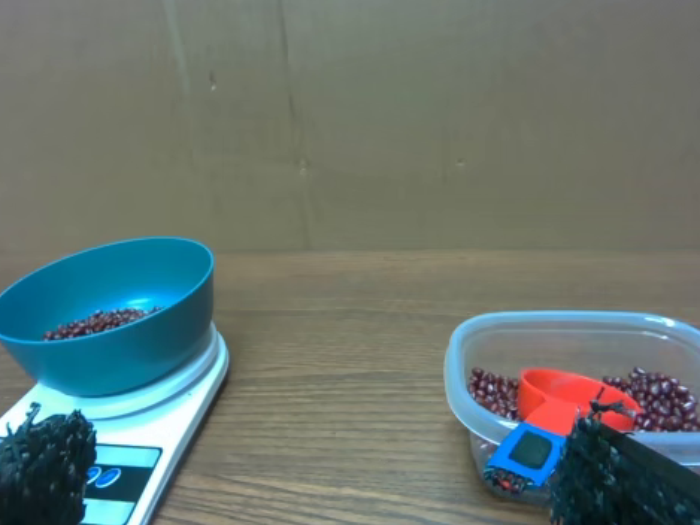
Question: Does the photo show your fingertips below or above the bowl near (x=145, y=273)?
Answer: below

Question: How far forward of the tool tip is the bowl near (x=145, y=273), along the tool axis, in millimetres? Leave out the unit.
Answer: 339

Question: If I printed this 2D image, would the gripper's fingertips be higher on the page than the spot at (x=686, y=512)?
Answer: yes

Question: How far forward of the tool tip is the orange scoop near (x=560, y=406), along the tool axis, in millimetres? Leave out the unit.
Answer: 128

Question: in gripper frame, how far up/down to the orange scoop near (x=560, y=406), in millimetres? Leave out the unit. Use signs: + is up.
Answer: -102

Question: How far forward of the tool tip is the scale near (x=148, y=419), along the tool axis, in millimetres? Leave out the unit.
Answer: 197

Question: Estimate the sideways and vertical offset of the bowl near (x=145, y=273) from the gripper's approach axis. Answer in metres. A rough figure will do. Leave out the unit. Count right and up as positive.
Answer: -0.18, -0.13

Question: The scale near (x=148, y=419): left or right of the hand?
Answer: left

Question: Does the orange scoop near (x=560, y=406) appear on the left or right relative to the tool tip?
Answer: right

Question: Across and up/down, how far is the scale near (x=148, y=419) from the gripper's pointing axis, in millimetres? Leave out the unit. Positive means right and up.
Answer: -134, -176

